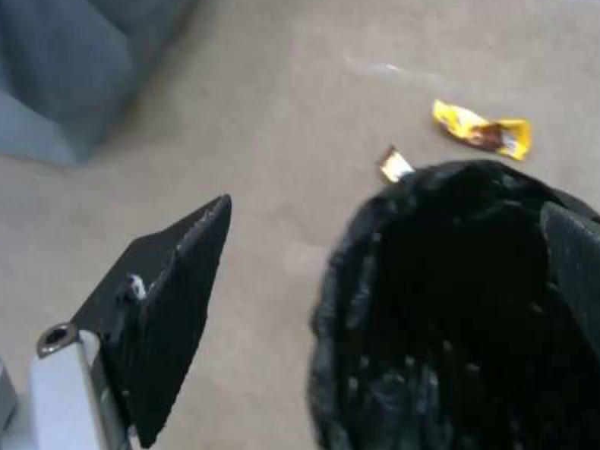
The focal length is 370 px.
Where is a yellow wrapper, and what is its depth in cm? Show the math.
Location: (483, 129)
Edges: (433, 119), (531, 142)
Apparent span = √((531 − 433)² + (142 − 119)²) = 101 px
Actual span ≈ 18.3 cm
Depth = focal length × actual span ÷ apparent span = 370 × 18.3 ÷ 101 = 67.0 cm
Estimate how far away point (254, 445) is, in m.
0.434
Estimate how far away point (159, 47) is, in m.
0.789
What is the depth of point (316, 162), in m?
0.663
